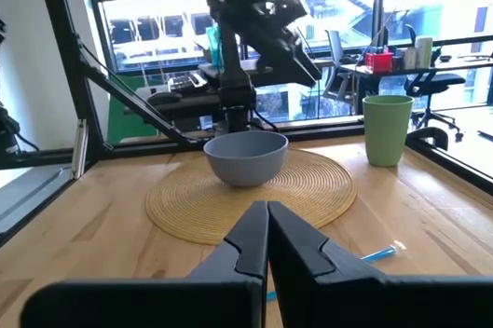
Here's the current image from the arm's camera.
Input: In photo terms, if a rope tied to the green cup at (388, 108) is pulled rightwards, does the green cup at (388, 108) move toward the centre or away from the centre?
Output: Away from the centre.
Input: If I poke the green cup at (388, 108) on its right side, will it slide toward the centre of the photo?
Output: Yes.
